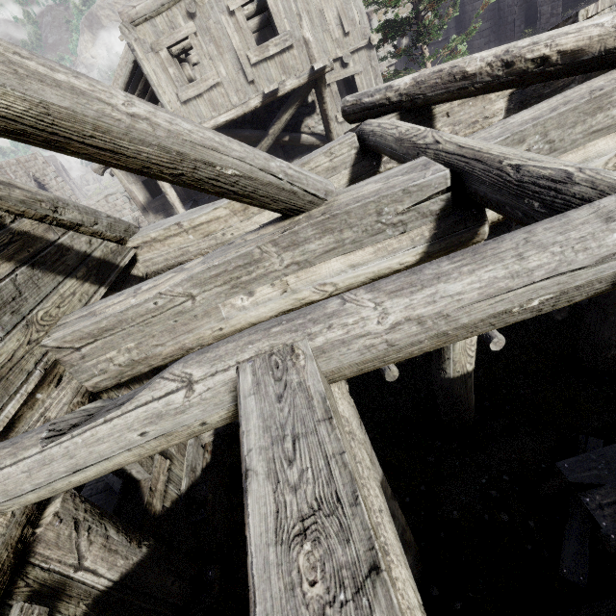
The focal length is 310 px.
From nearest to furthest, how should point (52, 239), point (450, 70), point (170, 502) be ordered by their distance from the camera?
point (52, 239) < point (450, 70) < point (170, 502)

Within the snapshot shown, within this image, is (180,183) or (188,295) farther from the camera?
(188,295)

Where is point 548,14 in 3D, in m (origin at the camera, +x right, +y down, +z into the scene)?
(13.57, -16.56, 17.41)

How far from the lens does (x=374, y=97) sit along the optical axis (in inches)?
186

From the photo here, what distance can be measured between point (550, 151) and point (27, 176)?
107 ft

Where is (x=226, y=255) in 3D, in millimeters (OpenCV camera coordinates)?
(-748, -482, 2832)

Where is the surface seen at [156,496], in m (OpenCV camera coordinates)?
(-1.93, 2.39, 3.92)

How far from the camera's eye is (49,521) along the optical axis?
2.37 metres

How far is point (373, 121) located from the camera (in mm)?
4414

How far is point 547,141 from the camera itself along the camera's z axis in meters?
2.74

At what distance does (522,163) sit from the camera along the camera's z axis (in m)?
2.06

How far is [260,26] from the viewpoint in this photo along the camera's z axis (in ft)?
50.4

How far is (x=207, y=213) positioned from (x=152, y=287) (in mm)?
2388

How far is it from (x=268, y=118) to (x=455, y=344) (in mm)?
11185

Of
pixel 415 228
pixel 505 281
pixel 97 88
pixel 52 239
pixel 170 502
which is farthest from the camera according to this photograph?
pixel 170 502

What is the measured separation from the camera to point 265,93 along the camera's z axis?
9328 mm

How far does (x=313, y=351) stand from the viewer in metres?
1.50

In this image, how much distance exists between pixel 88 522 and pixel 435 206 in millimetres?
4068

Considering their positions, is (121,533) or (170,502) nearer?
(121,533)

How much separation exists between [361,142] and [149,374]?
4.81m

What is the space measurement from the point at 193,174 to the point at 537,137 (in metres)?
2.92

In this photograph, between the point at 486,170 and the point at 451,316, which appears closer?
the point at 451,316

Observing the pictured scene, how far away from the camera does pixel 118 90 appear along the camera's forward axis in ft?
5.99
